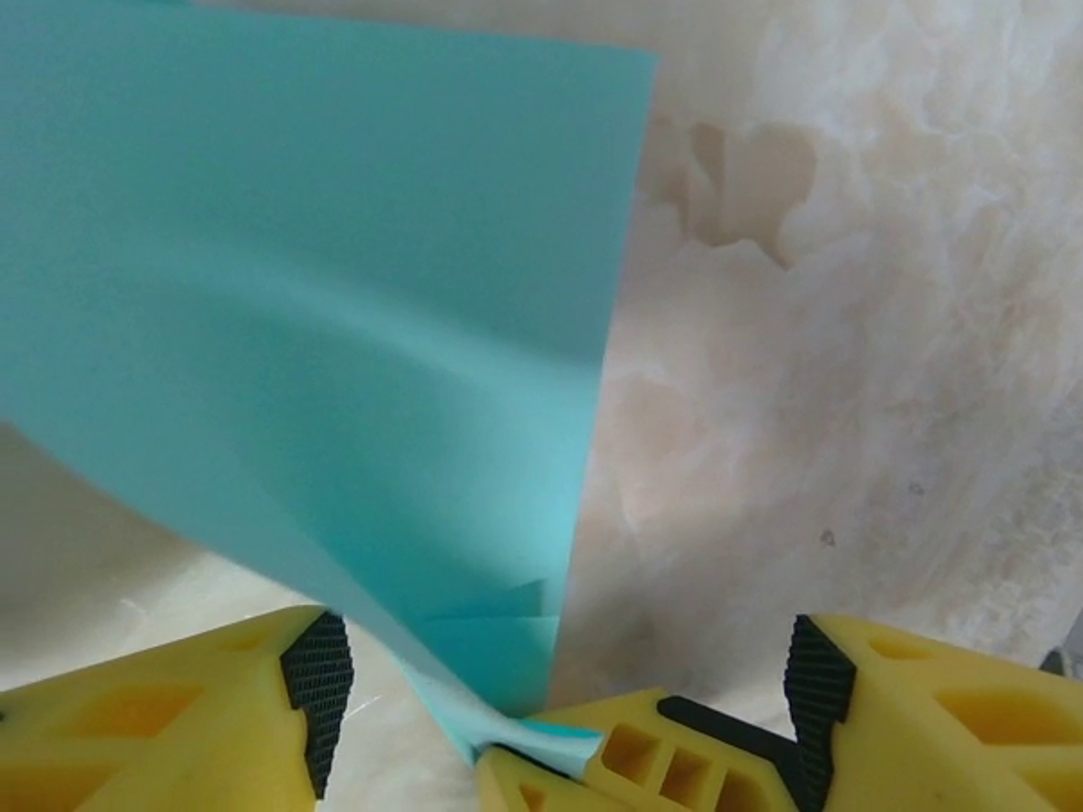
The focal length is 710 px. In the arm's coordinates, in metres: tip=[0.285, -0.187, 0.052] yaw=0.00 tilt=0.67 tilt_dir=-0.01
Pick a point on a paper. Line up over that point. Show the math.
Paper: pixel (310, 252)
Going straight down, the gripper lands at: (434, 512)
Error right in the picture: about -0.014 m
Error up in the picture: about 0.047 m
Picture right, in the arm's axes = (cos(yaw), sin(yaw)) = (cos(0.00), sin(0.00)) = (1.000, 0.000)
Picture up, in the arm's axes = (-sin(yaw), cos(yaw)) = (0.000, 1.000)
Move = error right * picture right + error up * picture up = -0.014 * (1.000, 0.000) + 0.047 * (0.000, 1.000) = (-0.014, 0.047) m
New position = tip + move = (0.285, -0.187) + (-0.014, 0.047) = (0.271, -0.140) m
Distance to move = sqrt((-0.014)^2 + 0.047^2) = 0.049 m
Already lined up (within 0.02 m)? 0.049 >= 0.02, so no
